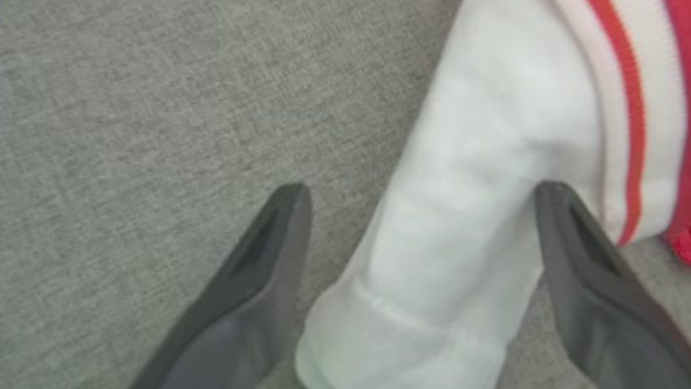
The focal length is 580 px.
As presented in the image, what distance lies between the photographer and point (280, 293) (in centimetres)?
8.5

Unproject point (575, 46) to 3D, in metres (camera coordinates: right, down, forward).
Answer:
(0.039, -0.025, 0.093)

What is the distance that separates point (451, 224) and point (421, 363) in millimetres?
28

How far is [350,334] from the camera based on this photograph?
106mm

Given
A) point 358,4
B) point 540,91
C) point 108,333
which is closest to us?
point 540,91

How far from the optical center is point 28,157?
130mm

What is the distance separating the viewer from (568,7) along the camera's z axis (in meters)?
0.09

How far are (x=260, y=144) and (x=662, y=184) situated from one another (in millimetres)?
86

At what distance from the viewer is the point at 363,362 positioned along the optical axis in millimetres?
107

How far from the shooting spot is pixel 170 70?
0.453 ft

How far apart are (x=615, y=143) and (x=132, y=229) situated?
0.324 feet

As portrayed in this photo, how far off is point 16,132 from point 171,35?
0.04 metres

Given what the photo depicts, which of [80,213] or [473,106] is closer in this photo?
[473,106]

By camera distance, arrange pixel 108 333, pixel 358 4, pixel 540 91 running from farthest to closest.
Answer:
pixel 358 4, pixel 108 333, pixel 540 91

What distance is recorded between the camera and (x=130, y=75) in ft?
0.45

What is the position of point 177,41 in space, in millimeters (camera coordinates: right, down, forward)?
(-40, -37, 140)

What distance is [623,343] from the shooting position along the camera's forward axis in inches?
2.78

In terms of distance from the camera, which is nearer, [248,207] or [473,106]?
[473,106]

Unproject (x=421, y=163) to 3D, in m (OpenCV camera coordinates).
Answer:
(0.013, -0.006, 0.099)

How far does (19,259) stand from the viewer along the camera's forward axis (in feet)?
0.41

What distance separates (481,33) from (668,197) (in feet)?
0.16

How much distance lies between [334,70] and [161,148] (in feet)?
0.14

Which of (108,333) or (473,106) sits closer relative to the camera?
(473,106)
